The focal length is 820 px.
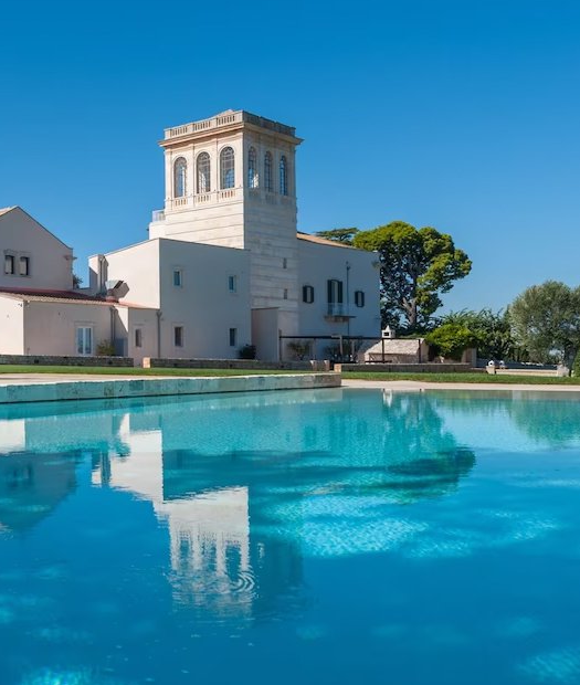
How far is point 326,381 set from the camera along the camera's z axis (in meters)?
27.7

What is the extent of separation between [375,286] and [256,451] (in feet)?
129

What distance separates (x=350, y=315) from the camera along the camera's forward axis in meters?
48.5

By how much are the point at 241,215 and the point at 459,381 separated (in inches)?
678

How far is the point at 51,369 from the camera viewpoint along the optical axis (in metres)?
26.1

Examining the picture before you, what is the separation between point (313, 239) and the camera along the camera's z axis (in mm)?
49350

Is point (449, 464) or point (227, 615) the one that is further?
point (449, 464)

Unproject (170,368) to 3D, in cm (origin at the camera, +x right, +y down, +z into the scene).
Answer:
(-444, 97, 3049)

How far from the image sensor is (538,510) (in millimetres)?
8090

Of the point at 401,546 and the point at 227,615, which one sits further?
the point at 401,546

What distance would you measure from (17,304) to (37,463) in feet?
69.4

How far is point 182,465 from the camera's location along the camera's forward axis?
35.1ft

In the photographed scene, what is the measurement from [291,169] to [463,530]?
39755 mm

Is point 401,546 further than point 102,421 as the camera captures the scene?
No

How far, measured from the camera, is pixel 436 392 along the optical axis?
2573cm

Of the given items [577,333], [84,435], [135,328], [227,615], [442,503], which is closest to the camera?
[227,615]

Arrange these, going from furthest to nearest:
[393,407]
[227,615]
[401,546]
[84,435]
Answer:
[393,407]
[84,435]
[401,546]
[227,615]

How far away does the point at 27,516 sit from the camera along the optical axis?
761cm

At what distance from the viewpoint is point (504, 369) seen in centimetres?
4055

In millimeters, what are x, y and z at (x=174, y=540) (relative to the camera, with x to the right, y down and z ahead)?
(-939, 1605, 6622)

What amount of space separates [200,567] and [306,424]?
10271mm

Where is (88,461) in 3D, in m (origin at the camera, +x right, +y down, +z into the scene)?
(-2.70, 1.59, 10.99)

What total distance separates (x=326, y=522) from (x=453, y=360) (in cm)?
3601
